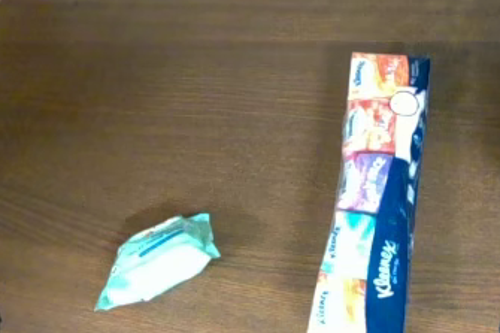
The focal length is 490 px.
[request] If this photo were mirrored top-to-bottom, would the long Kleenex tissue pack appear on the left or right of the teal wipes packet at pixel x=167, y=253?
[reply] right
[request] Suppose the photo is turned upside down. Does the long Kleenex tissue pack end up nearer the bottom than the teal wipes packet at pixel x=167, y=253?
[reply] no
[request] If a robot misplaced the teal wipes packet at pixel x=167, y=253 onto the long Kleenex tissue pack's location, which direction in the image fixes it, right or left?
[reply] left
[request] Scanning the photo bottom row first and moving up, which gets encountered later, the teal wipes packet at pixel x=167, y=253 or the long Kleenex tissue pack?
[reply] the teal wipes packet
